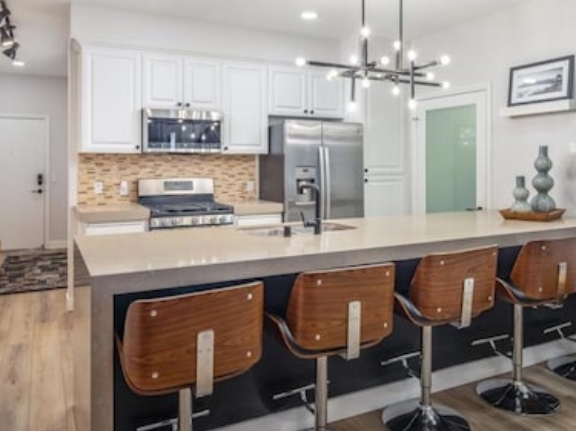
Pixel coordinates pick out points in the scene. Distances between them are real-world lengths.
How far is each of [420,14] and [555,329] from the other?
9.27 ft

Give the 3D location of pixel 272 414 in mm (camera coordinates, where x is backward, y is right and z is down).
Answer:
(-2457, -73, 961)

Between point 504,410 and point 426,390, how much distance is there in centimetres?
54

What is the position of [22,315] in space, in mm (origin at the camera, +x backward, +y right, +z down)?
(-4568, -2360, 889)

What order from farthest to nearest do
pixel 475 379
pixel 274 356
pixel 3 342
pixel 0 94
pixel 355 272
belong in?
pixel 0 94
pixel 3 342
pixel 475 379
pixel 274 356
pixel 355 272

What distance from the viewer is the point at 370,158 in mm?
5351

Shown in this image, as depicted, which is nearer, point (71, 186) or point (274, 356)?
point (274, 356)

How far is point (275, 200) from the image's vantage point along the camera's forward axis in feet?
16.6

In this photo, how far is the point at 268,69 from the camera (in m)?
5.18

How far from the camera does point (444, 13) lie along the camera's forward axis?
4478mm

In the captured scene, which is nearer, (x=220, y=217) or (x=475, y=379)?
(x=475, y=379)

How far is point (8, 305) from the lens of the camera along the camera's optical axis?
486cm

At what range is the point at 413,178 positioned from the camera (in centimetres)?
541

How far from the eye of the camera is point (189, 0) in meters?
4.24

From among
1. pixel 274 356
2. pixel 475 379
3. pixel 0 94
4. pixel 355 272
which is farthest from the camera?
pixel 0 94

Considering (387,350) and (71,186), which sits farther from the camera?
(71,186)

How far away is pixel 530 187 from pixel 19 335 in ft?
14.2

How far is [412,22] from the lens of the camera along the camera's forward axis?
188 inches

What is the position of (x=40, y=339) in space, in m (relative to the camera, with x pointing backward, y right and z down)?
(-3.93, -1.89, 0.95)

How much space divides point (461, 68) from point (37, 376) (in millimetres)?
4269

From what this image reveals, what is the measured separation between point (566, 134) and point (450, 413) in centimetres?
245

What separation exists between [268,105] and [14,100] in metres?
4.63

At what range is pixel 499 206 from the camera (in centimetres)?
447
